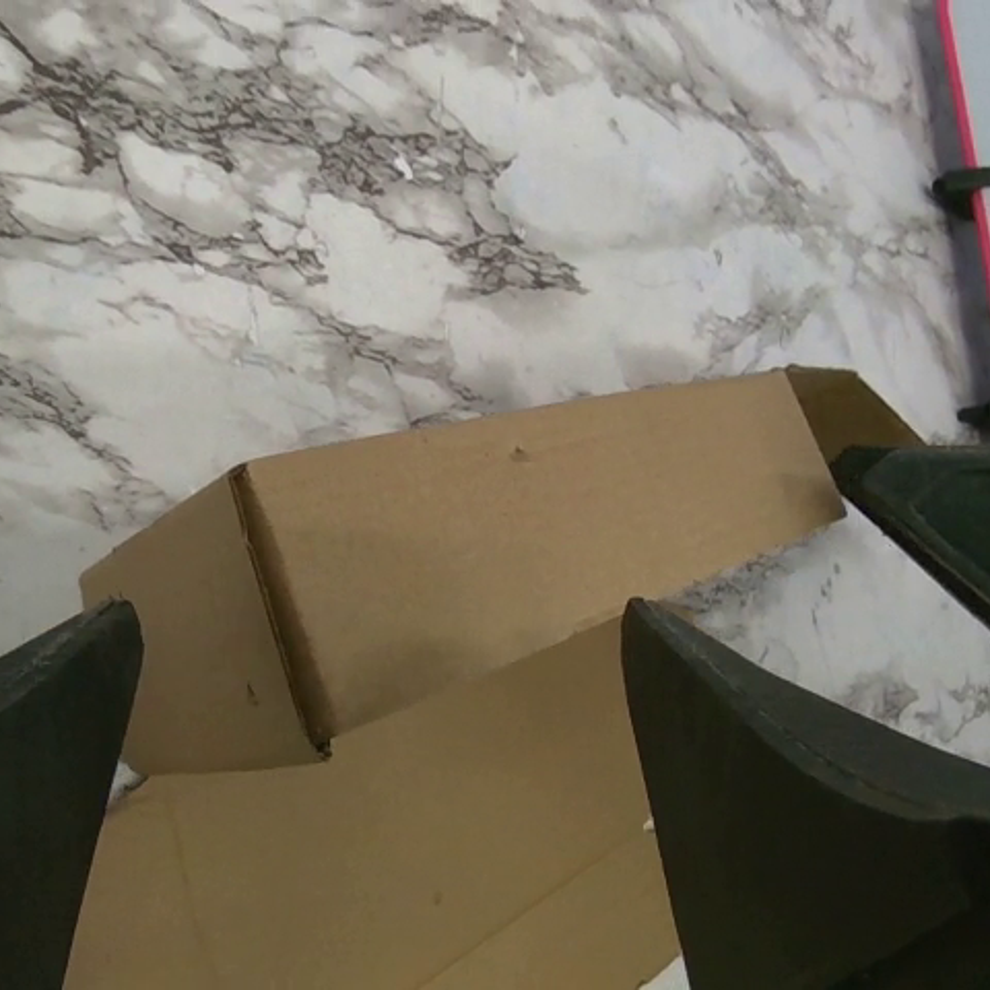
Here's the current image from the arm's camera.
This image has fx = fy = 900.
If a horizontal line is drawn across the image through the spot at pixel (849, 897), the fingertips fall above it.
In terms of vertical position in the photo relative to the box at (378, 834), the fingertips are further up.
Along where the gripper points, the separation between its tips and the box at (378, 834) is 12 mm.
